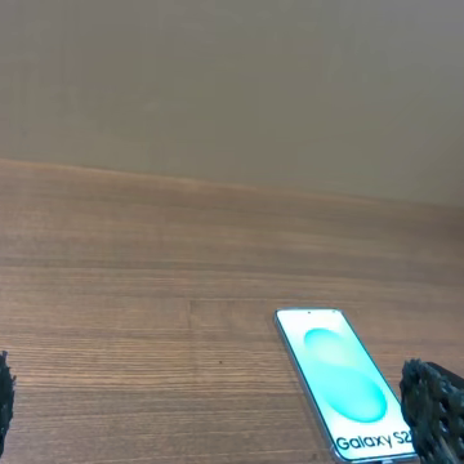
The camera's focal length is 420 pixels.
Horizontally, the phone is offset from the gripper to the right.
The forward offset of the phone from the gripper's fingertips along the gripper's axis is 149 mm.
